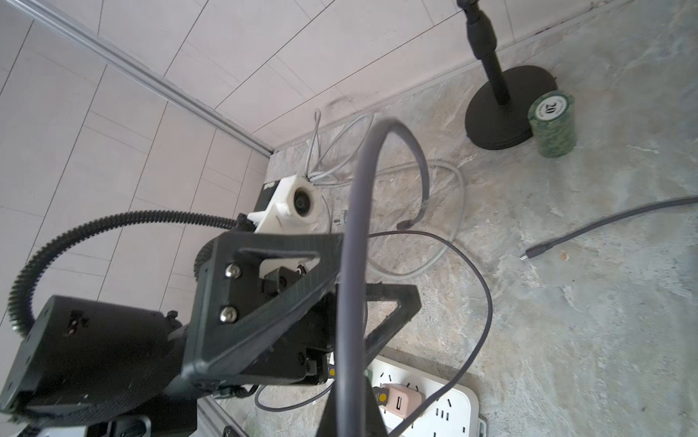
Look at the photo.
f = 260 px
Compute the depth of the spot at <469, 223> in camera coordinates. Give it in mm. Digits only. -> 387
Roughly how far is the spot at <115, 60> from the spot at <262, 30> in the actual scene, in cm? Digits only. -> 41.4
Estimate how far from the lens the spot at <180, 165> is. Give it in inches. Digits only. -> 29.7
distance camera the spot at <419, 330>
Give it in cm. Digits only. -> 38.4
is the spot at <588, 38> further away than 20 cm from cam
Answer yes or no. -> Yes.
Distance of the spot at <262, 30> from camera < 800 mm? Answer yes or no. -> Yes.
